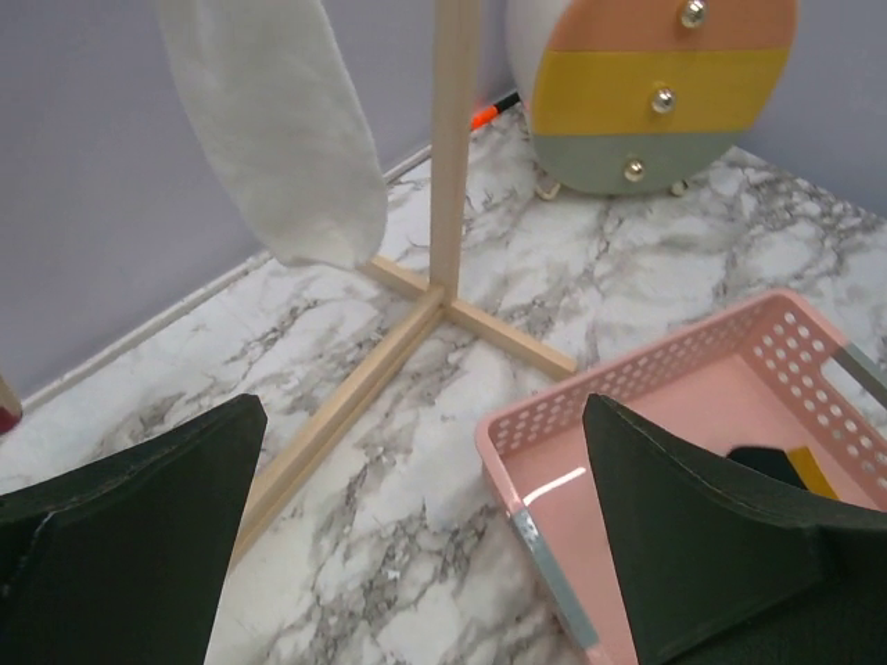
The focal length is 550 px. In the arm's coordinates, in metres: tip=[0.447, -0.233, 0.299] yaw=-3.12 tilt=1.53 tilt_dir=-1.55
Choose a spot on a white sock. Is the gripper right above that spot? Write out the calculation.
White sock: at (284, 125)
Spot straight below the gripper: (426, 614)
Offset right in the image ~ -0.057 m
Offset up in the image ~ 0.120 m
Image right, in the arm's axes = (cos(yaw), sin(yaw)) = (cos(-3.12), sin(-3.12)) = (-1.000, -0.022)
Image up, in the arm's axes = (-sin(yaw), cos(yaw)) = (0.022, -1.000)
Move = offset right * image right + offset up * image up = -0.057 * (-1.000, -0.022) + 0.120 * (0.022, -1.000) = (0.060, -0.119) m
Goal = tip + move = (0.447, -0.233) + (0.060, -0.119) = (0.507, -0.352) m
Distance to move = sqrt(0.060**2 + (-0.119)**2) = 0.133 m
Lined up (within 0.02 m)? 0.133 >= 0.02, so no
